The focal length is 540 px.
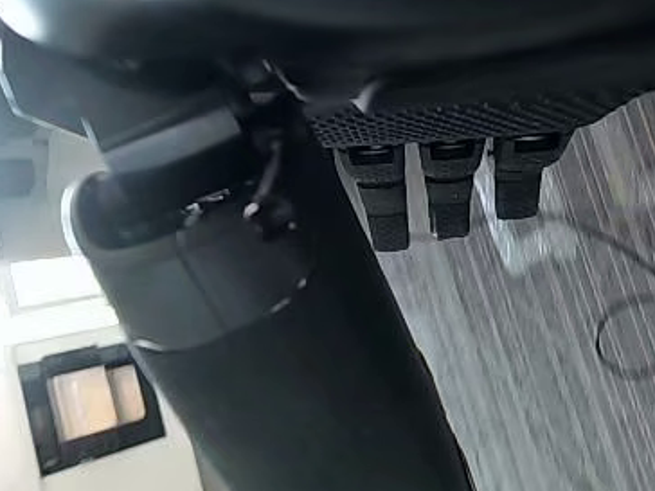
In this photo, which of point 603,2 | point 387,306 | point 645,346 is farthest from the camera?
point 645,346

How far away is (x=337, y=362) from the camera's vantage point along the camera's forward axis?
64mm

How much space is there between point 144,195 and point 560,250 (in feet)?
2.985

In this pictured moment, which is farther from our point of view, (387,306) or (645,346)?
(645,346)

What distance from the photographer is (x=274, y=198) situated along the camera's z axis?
6.1 cm

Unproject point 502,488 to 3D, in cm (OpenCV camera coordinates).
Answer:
(35.9, 49.8, 105.1)

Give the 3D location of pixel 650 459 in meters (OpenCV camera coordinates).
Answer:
(0.499, 0.331, 0.777)

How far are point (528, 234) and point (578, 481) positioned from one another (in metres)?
0.444

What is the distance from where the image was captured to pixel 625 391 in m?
0.801

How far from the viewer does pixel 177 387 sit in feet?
0.215

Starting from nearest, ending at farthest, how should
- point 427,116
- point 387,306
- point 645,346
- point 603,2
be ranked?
point 603,2 < point 387,306 < point 427,116 < point 645,346

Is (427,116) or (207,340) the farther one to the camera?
(427,116)

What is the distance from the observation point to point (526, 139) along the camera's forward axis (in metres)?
0.125

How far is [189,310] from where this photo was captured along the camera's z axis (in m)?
0.061

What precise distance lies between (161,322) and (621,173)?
0.849 meters

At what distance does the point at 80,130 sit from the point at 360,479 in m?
0.054

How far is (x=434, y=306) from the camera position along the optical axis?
117.0cm

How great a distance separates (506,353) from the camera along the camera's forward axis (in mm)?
1002

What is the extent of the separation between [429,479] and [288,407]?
23 mm

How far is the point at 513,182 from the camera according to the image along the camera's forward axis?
16.4 centimetres

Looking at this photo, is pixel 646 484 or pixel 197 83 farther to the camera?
pixel 646 484

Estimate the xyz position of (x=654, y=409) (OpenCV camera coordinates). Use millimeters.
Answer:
(493, 247, 763)
